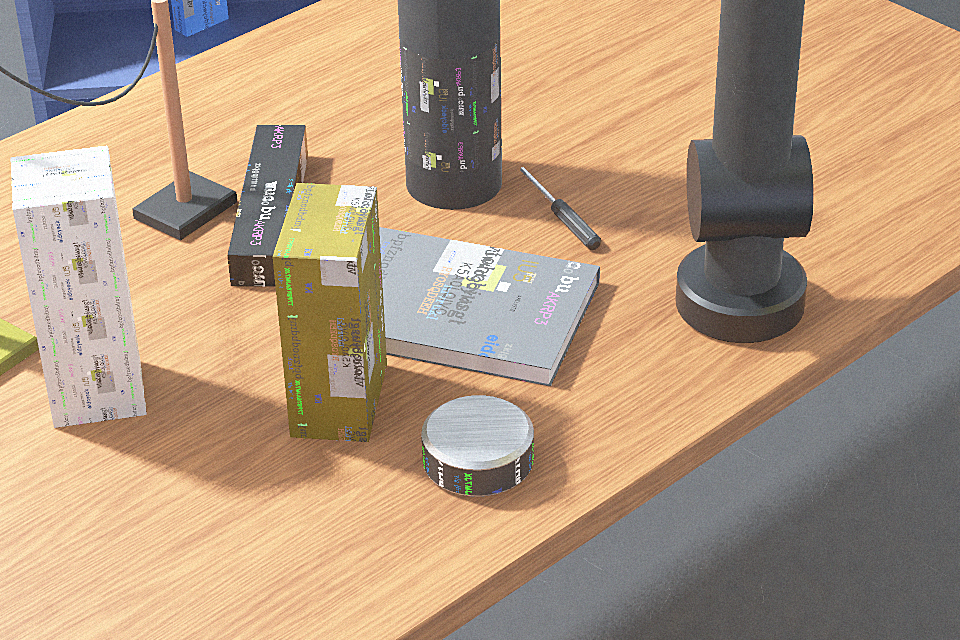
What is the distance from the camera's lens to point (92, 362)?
158.3cm

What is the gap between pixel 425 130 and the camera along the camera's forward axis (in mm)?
1801

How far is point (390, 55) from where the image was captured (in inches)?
81.21

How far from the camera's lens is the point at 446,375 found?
165.9 cm

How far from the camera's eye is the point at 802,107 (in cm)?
197.2

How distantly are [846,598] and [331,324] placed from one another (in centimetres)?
115.4

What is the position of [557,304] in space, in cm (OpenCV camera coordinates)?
(6.4, -1.3, 170.1)

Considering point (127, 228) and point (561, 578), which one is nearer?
point (127, 228)

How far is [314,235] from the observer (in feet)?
4.97

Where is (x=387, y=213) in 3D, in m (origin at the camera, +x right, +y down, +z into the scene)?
(-0.083, -0.095, 1.842)

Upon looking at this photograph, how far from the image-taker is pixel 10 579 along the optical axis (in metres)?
1.48

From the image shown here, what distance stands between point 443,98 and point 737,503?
3.319ft

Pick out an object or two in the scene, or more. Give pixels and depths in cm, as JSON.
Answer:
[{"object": "box", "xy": [331, 311], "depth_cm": 151.9}]

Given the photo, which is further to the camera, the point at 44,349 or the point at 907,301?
the point at 907,301

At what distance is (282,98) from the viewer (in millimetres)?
2001

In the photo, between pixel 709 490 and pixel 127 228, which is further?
pixel 709 490

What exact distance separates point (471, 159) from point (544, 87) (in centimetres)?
22.2

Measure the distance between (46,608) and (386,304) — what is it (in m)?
0.40
